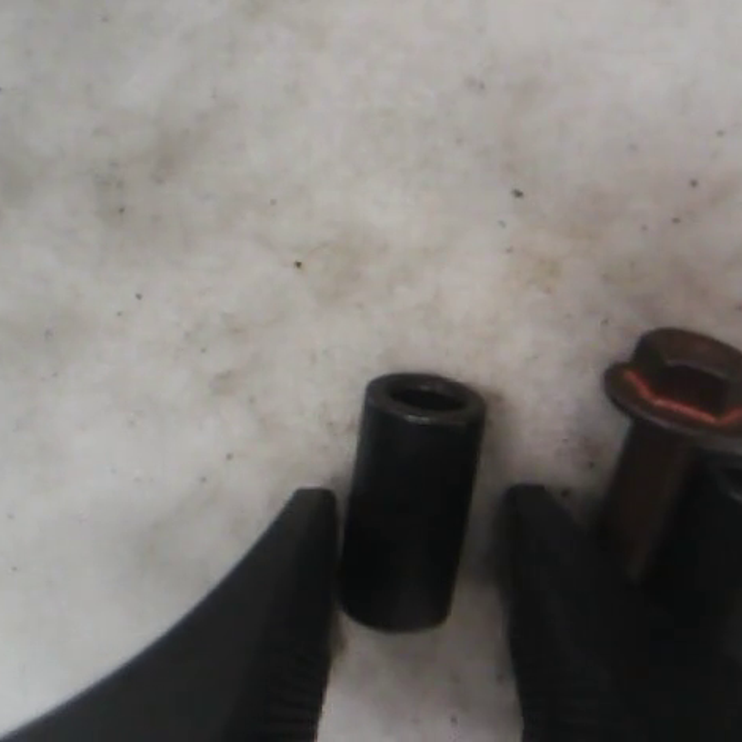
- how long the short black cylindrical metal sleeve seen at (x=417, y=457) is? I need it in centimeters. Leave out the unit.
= 3.6
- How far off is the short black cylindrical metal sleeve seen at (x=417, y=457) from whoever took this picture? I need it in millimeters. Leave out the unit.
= 102
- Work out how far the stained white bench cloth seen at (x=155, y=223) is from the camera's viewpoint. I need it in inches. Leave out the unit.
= 4.6
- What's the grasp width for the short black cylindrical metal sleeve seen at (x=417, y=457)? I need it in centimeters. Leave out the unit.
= 1.7
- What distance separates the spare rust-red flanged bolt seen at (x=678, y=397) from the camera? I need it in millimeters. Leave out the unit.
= 95
